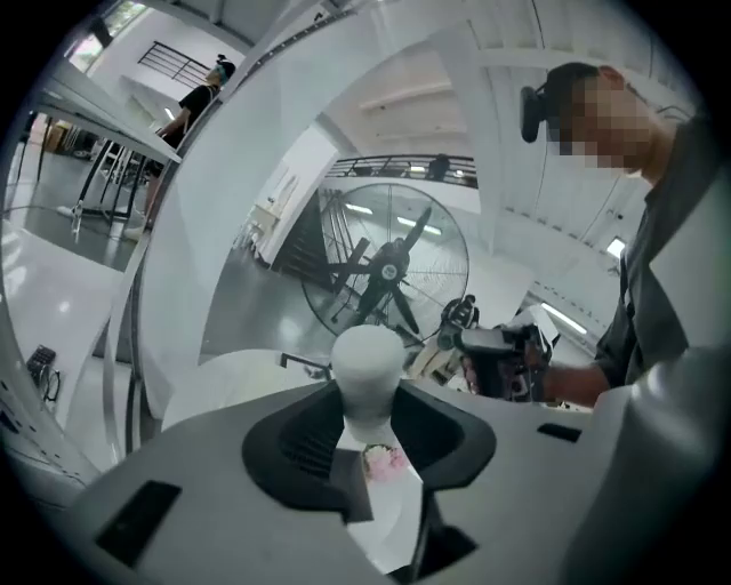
Query: Estimate depth: the spot at pixel (294,170). Roughly is fine. Answer in a sentence.
Result: The spot at pixel (294,170) has a depth from the camera of 271 centimetres.
Query: What's the z-distance of the spot at pixel (367,270) from the camera? Roughly is fine. Answer in a sentence.
Result: As far as I can tell, the spot at pixel (367,270) is 76 centimetres from the camera.
Query: I want to know how far the spot at pixel (307,290) is from the camera. Roughly is fine. Answer in a sentence.
Result: The distance between the lens and the spot at pixel (307,290) is 78 centimetres.
Query: From this vantage point, how far off is the spot at pixel (392,317)? Roughly is fine. Answer in a sentence.
Result: From where the picture was taken, the spot at pixel (392,317) is about 85 centimetres away.
